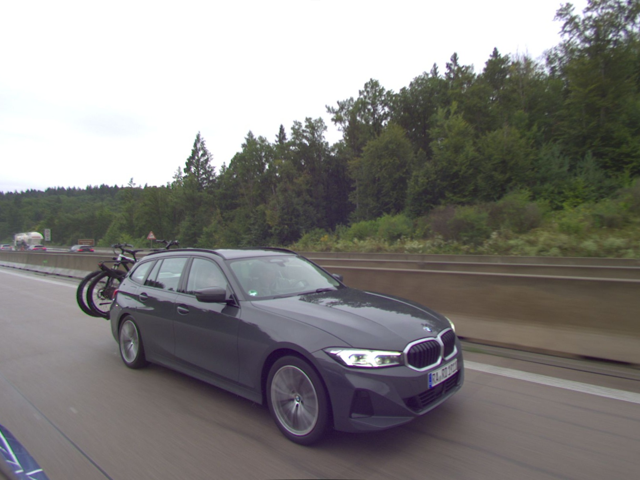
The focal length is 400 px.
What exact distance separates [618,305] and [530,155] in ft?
150

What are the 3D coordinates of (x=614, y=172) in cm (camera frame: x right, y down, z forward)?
(3071, -690, 4200)

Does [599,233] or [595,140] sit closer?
[599,233]

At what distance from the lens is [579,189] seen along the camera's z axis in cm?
3781

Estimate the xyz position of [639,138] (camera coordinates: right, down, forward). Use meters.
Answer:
(33.57, -10.46, 42.35)

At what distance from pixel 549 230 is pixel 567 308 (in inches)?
1015

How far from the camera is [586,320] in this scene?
16.7 feet

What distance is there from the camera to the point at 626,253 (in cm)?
2246

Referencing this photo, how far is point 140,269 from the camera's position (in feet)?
22.1

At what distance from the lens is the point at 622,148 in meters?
41.4

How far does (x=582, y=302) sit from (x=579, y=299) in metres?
0.05

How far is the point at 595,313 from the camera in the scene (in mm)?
5060

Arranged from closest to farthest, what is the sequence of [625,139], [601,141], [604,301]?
[604,301] < [625,139] < [601,141]

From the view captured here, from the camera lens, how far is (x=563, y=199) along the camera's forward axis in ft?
126

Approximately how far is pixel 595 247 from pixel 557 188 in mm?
19038

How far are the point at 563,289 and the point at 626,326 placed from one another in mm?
767

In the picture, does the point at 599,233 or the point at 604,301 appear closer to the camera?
the point at 604,301

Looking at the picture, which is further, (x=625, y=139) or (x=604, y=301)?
(x=625, y=139)

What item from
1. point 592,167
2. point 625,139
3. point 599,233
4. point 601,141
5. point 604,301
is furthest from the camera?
point 601,141

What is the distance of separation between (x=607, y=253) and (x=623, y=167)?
33.6 metres

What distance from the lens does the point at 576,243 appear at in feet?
81.3

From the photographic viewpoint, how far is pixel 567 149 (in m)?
45.0

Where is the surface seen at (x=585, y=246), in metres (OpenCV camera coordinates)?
(15.83, 0.37, 23.98)
